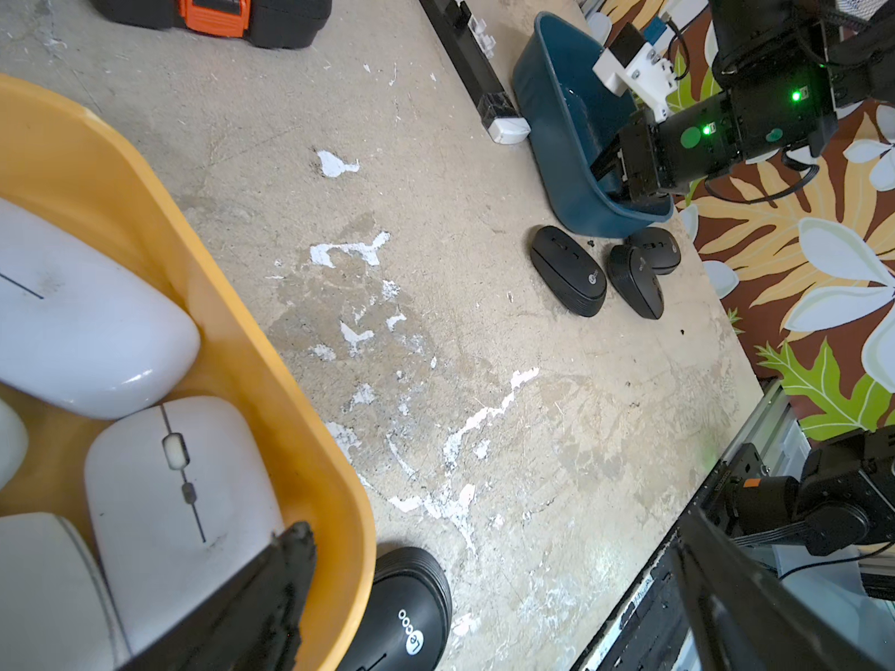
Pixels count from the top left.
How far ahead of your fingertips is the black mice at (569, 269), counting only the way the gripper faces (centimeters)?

around 28.6 centimeters

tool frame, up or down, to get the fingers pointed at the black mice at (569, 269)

down

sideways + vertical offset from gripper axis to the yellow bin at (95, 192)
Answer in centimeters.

left 18.8 centimeters and up 6.3 centimeters

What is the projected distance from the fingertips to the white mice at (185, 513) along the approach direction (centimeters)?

around 4.3 centimeters

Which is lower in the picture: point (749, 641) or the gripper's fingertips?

point (749, 641)

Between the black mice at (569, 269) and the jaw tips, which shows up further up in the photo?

the black mice at (569, 269)

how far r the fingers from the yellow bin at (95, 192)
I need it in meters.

around 0.231 meters

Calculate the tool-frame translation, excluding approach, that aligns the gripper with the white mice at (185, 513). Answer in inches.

left 5.2 inches and down 1.8 inches

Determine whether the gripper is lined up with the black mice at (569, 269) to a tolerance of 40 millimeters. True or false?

false

